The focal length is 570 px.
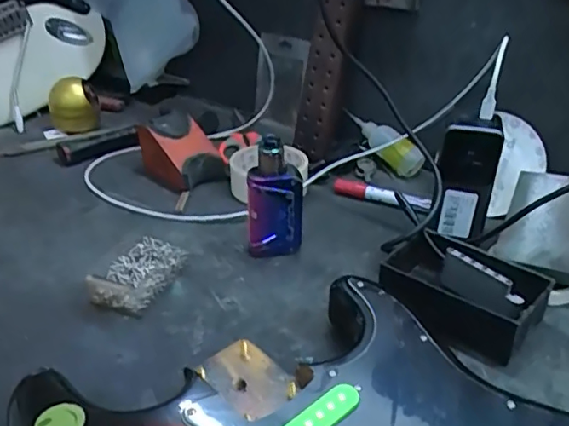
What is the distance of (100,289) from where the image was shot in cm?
49.0

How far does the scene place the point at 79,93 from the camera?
0.79 m

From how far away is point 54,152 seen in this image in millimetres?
743

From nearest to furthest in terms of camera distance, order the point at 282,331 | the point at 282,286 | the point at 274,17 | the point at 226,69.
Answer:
the point at 282,331 → the point at 282,286 → the point at 274,17 → the point at 226,69

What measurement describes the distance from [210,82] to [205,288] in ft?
1.79

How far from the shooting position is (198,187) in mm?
680

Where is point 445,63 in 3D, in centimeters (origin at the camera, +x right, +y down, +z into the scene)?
(18.8, -17.5, 66.2)

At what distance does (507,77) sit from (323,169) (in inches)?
9.16

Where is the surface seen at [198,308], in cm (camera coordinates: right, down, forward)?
(-7.5, 8.4, 49.4)

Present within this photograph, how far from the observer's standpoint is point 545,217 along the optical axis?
1.731ft

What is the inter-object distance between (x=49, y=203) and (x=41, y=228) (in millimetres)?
43

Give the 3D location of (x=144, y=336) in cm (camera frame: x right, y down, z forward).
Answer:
(-11.6, 10.2, 46.9)

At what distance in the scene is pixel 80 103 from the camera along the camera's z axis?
0.78m

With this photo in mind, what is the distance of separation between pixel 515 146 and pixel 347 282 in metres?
0.31

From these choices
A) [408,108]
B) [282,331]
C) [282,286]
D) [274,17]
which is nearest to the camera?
[282,331]

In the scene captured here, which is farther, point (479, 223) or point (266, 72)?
point (266, 72)

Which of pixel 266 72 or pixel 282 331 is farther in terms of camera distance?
pixel 266 72

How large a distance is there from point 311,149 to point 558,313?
14.39 inches

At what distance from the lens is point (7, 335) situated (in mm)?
461

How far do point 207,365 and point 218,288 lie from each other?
0.406ft

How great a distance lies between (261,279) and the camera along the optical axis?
53.9 centimetres

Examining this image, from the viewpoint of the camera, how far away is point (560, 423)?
0.34 meters

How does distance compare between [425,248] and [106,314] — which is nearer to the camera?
[106,314]
